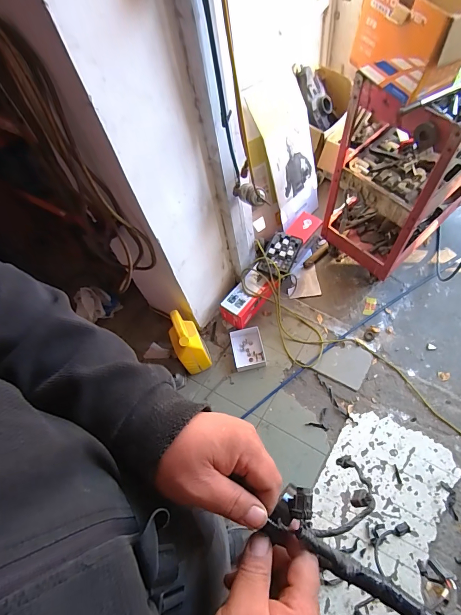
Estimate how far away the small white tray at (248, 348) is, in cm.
155.7
